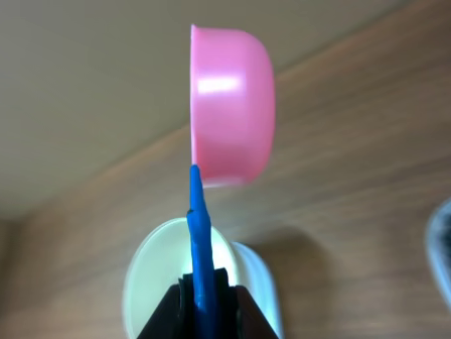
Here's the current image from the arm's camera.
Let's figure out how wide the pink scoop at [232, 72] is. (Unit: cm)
3.6 cm

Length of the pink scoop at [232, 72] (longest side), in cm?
6.7 cm

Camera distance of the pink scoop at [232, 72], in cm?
13.2 cm

